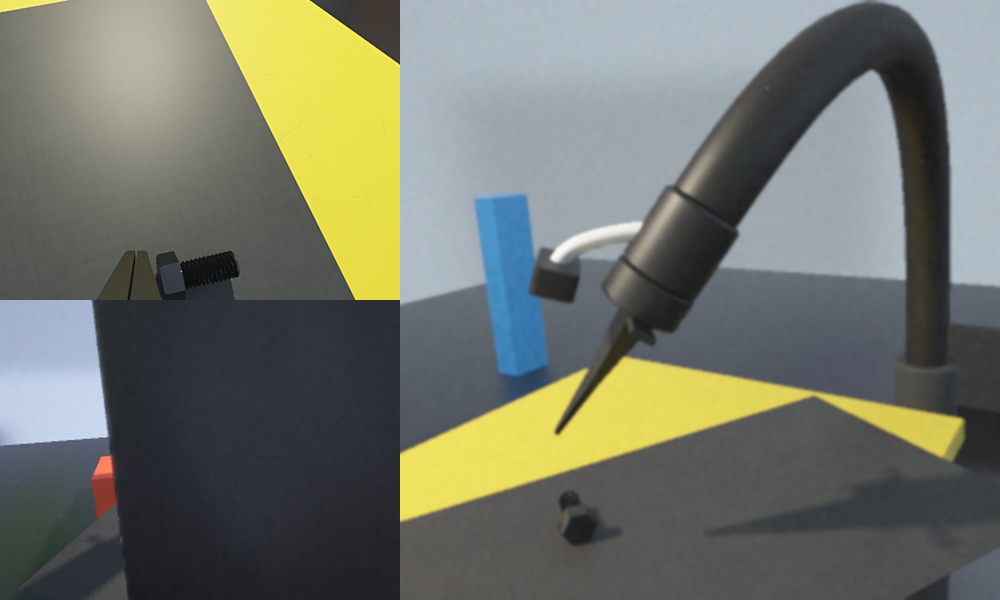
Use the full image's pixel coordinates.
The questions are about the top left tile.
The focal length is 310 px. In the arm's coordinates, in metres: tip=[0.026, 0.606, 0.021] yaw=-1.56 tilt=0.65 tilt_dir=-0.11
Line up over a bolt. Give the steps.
Bolt: at (192, 273)
Going straight down, the gripper lands at: (135, 268)
Gap right in the image ~ 0.040 m
Gap up in the image ~ -0.003 m
Image right, in the arm's axes = (cos(yaw), sin(yaw)) = (cos(-1.56), sin(-1.56)) = (0.011, -1.000)
Image up, in the arm's axes = (-sin(yaw), cos(yaw)) = (1.000, 0.011)
Move = gap right * image right + gap up * image up = 0.040 * (0.011, -1.000) + (-0.003) * (1.000, 0.011) = (-0.003, -0.040) m
Goal = tip + move = (0.026, 0.606) + (-0.003, -0.040) = (0.023, 0.566) m
Distance to move = sqrt((-0.003)**2 + (-0.040)**2) = 0.040 m
Already lined up (within 0.02 m)? 0.040 >= 0.02, so no
